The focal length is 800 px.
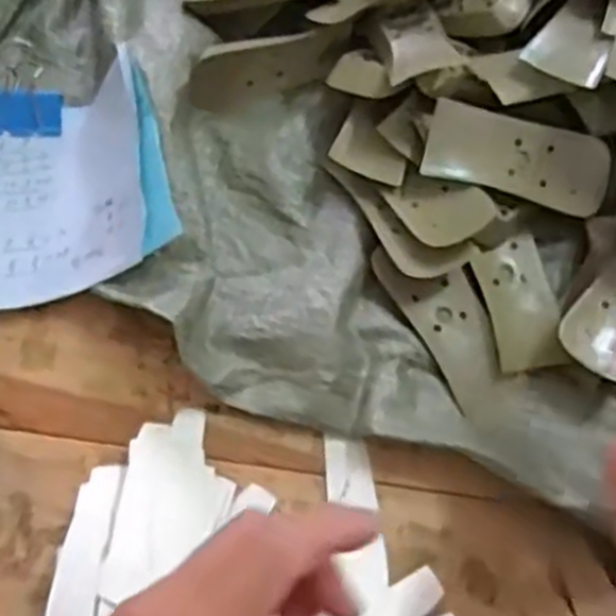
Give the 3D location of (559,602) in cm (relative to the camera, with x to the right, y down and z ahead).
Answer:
(12.1, 14.2, 41.6)

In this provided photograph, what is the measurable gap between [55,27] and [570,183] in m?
0.343

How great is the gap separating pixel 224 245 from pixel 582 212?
0.208m

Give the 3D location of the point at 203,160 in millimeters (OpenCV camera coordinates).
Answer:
(-65, -91, 488)

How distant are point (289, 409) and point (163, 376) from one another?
0.074 meters

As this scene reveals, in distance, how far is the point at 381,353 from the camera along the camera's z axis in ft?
1.476

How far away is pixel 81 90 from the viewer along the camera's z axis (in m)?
0.503

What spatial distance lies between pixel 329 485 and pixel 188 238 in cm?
15.2

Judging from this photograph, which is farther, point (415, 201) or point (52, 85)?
point (52, 85)

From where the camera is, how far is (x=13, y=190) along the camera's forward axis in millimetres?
473

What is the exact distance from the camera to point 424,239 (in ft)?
1.463

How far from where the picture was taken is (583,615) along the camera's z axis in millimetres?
410

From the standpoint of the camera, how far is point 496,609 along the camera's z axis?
41.6cm

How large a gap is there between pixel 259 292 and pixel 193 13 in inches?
7.74

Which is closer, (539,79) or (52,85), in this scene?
(539,79)

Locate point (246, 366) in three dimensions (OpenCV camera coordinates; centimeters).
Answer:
(-3.4, 3.2, 44.6)

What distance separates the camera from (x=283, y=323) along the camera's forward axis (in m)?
0.444

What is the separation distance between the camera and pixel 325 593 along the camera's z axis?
284 millimetres

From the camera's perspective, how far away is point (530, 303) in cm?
46.4

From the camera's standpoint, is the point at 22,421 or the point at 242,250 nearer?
the point at 22,421

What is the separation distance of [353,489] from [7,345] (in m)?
0.205
